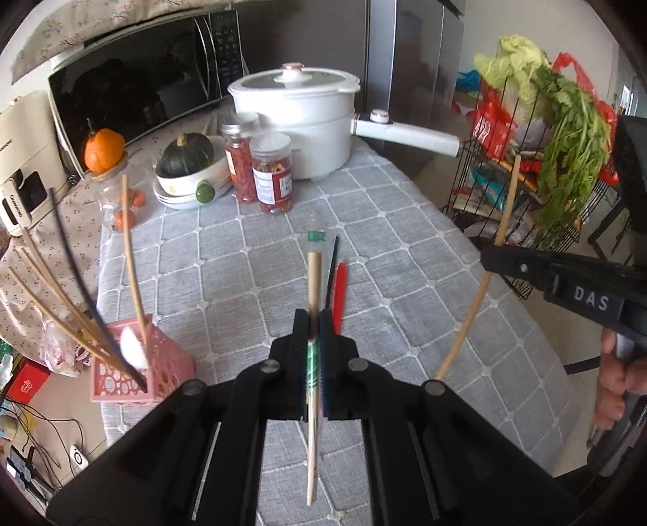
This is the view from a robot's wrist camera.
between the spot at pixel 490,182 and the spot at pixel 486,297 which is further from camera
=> the spot at pixel 490,182
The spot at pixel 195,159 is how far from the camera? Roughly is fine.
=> about 36 cm
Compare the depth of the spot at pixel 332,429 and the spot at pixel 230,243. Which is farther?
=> the spot at pixel 230,243
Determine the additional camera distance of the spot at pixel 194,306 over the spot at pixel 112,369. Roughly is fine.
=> about 12 cm
